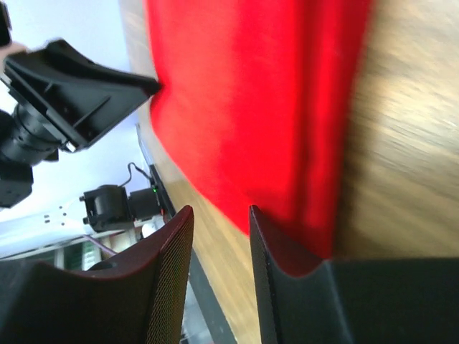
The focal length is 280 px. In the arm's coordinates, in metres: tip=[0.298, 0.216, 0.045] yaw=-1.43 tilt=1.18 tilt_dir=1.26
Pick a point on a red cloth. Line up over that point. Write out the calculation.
Red cloth: at (255, 73)
Spot straight below the gripper: (259, 200)
Offset right in the picture ≈ -0.008 m
Offset up in the picture ≈ 0.067 m
Picture right, in the arm's axes = (cos(yaw), sin(yaw)) = (cos(-1.43), sin(-1.43)) = (0.140, -0.990)
Picture up, in the arm's axes = (-sin(yaw), cos(yaw)) = (0.990, 0.140)
Move = offset right × picture right + offset up × picture up = -0.008 × (0.140, -0.990) + 0.067 × (0.990, 0.140) = (0.065, 0.017) m
Target = tip + move = (0.298, 0.216) + (0.065, 0.017) = (0.363, 0.233) m
Length of the move = √(0.065² + 0.017²) = 0.067 m
Already lined up (within 0.02 m)? 0.067 ≥ 0.02, so no
